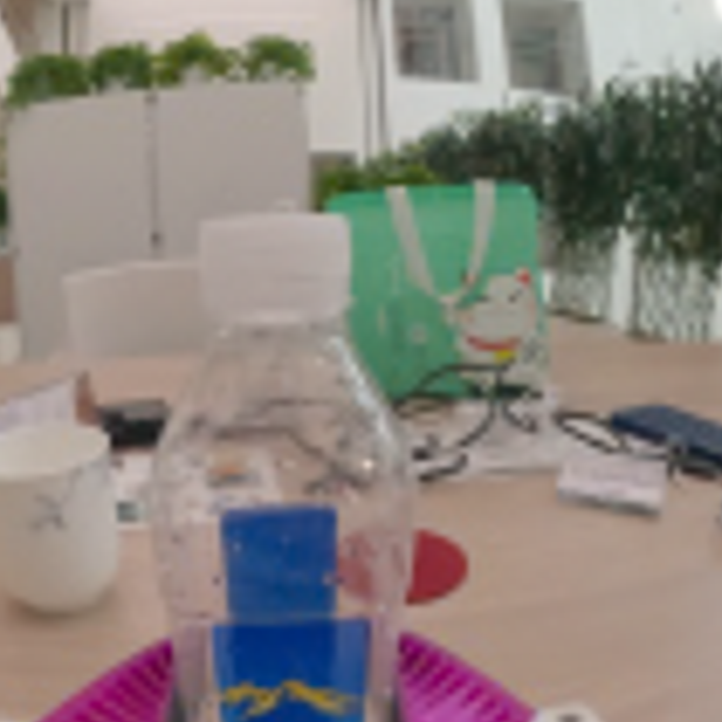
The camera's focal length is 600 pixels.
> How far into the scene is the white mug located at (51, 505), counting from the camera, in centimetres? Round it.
27 cm
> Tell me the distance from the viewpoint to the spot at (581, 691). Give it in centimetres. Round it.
24 cm
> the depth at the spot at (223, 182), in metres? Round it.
2.86 m
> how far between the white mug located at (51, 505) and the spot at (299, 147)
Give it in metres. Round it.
2.87 m
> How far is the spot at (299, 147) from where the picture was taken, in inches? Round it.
114 in
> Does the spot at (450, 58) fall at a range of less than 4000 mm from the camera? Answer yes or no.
no
